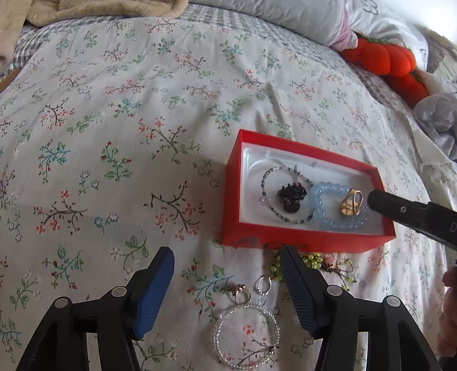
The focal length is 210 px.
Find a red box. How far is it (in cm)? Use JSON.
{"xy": [238, 233], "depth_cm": 15.8}
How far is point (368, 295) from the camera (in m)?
0.191
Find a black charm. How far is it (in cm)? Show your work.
Position in the image: (292, 193)
Edges: (283, 201), (306, 191)
Size in the image = sqrt((306 - 283)^2 + (201 - 191)^2) = 25 px
True size ≈ 2.2 cm
Depth = focal length * true size / size in the image = 210 * 2.2 / 25 = 18.5 cm
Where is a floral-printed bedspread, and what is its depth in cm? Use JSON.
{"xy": [121, 120], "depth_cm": 22.1}
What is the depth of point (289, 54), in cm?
36.7
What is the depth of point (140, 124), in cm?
22.6
